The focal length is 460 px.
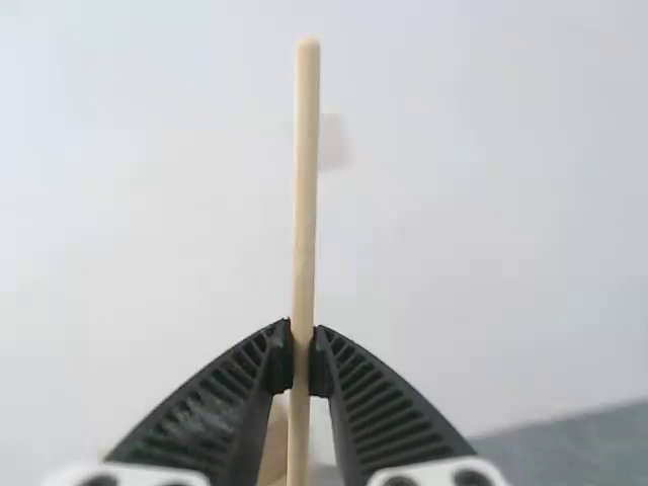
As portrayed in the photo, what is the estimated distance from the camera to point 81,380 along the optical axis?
54.1 centimetres

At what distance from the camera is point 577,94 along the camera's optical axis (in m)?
0.463

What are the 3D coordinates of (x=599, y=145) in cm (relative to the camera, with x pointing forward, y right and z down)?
(46.1, 27.9, -9.5)

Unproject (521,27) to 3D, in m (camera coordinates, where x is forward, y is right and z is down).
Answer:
(0.469, 0.205, -0.216)

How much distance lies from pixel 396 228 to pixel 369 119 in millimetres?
118

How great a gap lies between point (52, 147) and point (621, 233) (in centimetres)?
63.0

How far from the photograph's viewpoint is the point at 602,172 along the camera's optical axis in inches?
18.10

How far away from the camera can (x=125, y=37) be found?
51.5 cm

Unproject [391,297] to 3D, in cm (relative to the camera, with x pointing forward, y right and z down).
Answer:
(50.2, 7.8, 6.2)

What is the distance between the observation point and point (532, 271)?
475mm

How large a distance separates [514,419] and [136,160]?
19.49 inches

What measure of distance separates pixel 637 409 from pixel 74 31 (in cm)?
69.7

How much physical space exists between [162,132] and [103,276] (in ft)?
0.594

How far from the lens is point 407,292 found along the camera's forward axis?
49.9 centimetres

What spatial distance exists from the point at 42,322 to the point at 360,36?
19.06 inches

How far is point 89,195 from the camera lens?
1.771 ft

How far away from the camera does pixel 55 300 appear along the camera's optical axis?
0.540 m

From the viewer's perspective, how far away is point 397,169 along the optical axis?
19.02 inches
